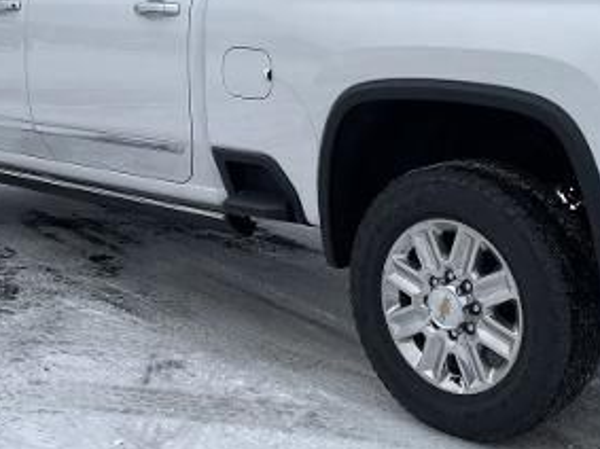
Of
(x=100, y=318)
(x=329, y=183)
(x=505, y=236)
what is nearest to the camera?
(x=505, y=236)

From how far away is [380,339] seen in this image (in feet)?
10.9

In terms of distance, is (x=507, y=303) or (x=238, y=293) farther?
(x=238, y=293)

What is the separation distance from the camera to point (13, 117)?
469cm

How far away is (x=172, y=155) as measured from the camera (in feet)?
13.0

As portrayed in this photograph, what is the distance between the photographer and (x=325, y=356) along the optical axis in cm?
394

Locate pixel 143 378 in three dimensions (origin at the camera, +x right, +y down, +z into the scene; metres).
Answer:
(-0.53, 0.52, 3.78)

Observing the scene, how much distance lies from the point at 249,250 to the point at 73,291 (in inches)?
37.6

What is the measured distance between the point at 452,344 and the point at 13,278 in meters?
2.51

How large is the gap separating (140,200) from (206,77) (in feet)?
2.44

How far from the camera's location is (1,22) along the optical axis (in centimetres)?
463

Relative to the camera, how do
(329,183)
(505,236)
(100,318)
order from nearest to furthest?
(505,236) < (329,183) < (100,318)

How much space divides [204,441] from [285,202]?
849mm

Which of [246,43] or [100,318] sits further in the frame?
[100,318]

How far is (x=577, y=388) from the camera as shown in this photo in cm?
301

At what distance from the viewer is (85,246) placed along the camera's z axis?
5518 mm

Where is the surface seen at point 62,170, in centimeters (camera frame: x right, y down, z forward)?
(-99, -23, 457)

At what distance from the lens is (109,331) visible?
424cm

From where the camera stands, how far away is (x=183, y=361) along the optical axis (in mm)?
3918

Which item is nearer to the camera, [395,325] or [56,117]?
[395,325]

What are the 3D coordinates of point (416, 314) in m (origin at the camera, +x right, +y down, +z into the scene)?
(0.36, 0.27, 3.23)

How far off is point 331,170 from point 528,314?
85 cm

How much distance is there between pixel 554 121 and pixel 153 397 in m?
1.67
